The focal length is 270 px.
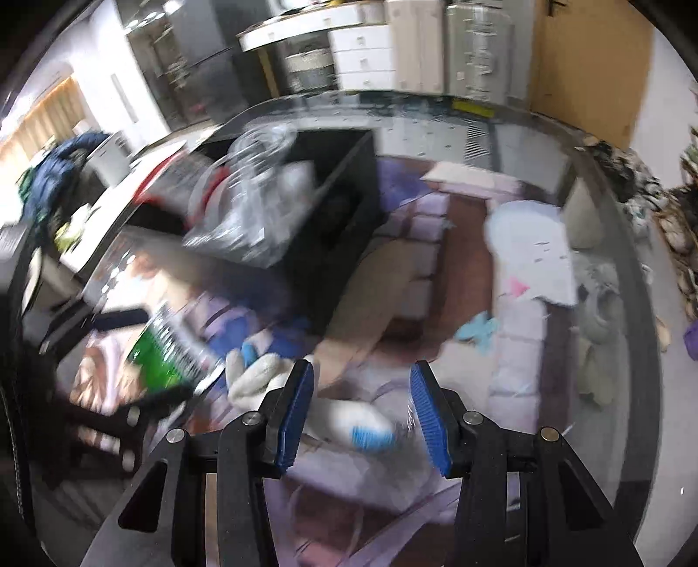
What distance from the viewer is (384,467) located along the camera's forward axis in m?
0.119

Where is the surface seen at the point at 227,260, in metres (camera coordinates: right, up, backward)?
(-0.059, 0.018, -0.106)

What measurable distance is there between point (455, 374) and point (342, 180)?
0.119 meters

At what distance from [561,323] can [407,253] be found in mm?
120

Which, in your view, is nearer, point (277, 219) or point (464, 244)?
point (277, 219)

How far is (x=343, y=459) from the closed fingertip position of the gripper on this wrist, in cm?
4.8

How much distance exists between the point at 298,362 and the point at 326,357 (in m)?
0.042

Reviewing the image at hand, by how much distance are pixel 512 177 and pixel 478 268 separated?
0.134 metres

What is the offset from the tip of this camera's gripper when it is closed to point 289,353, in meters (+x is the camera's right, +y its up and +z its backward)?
(-0.045, 0.005, -0.028)

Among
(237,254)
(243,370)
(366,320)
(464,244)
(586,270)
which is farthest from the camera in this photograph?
(586,270)

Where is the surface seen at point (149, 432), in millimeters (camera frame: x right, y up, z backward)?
(-159, -97, -134)

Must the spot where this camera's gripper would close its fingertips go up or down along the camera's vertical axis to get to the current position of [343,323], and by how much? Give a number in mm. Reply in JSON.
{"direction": "up", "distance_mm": 23}

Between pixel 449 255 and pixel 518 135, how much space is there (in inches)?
13.68

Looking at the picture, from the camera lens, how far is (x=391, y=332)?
0.157 meters

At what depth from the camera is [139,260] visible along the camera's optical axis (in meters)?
0.230

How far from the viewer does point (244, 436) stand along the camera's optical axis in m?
0.065

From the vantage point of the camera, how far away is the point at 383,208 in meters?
0.194

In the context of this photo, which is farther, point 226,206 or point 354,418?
point 226,206

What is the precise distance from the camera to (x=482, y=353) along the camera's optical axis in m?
0.143

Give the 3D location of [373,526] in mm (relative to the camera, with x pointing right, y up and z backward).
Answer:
(6, -117, -103)

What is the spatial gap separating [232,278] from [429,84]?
5.232ft

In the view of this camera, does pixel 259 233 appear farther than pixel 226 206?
No

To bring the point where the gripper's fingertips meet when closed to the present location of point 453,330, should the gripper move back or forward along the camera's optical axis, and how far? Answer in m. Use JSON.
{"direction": "forward", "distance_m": 0.023}

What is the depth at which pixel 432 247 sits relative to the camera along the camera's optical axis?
184 millimetres

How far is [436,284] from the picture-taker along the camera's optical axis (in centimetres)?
16.9

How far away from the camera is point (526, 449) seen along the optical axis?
6.2 centimetres

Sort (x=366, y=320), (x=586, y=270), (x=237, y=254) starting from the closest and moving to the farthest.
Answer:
1. (x=237, y=254)
2. (x=366, y=320)
3. (x=586, y=270)
